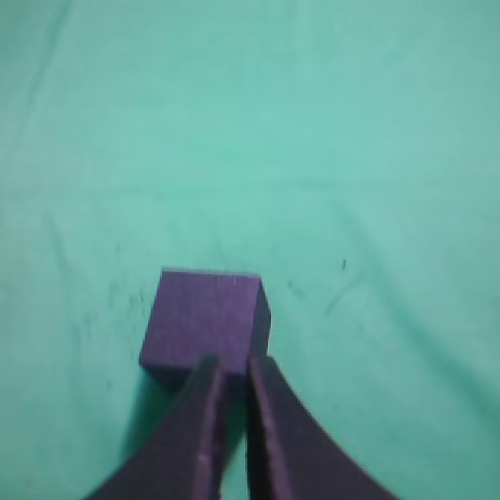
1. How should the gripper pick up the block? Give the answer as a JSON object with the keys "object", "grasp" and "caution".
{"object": "dark purple block", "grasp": "open the fingers, line them up with two opposite sides of the block, then close gently", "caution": "avoid pinching or dragging the cloth underneath"}
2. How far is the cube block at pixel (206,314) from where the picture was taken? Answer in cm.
27.8 cm.
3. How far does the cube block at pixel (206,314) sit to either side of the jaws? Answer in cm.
1.0 cm left.
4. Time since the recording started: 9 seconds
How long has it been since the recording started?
9 seconds
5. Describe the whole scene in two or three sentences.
A wrinkled green cloth fills the view, with a few small dark marks on it. A single dark purple block rests on the cloth left of centre. Two dark gripper fingers come in from the bottom edge, close to the block.
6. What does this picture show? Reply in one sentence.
A dark purple block sits on a green cloth, with the dark tips of a gripper reaching toward it from the bottom of the picture.
